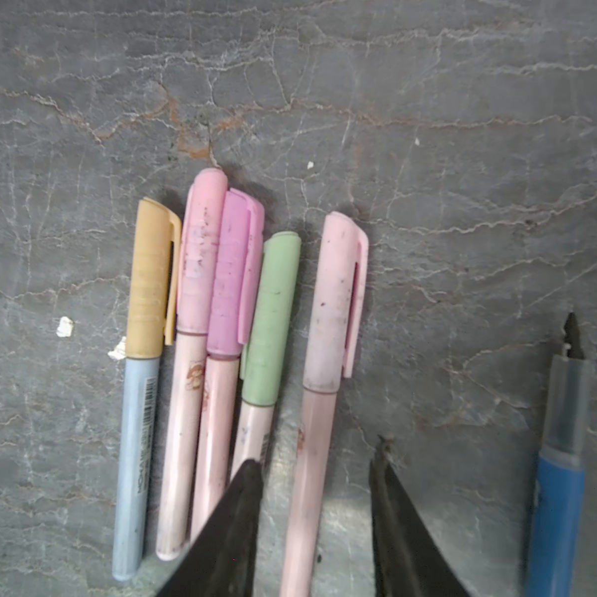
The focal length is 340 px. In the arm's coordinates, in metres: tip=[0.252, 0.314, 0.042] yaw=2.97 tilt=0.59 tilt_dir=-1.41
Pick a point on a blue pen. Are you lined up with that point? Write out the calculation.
Blue pen: pixel (559, 483)
Where the gripper would land: (322, 453)
Gap right in the image: about 0.073 m
Gap up in the image: about -0.003 m
Image right, in the arm's axes = (cos(yaw), sin(yaw)) = (cos(2.97), sin(2.97)) = (-0.985, 0.171)
Image up, in the arm's axes = (-sin(yaw), cos(yaw)) = (-0.171, -0.985)
Move = gap right * image right + gap up * image up = 0.073 * (-0.985, 0.171) + (-0.003) * (-0.171, -0.985) = (-0.071, 0.015) m
New position = tip + move = (0.252, 0.314) + (-0.071, 0.015) = (0.181, 0.329) m
Length of the move = sqrt((-0.071)^2 + 0.015^2) = 0.073 m
Lined up (within 0.02 m)? 0.073 >= 0.02, so no
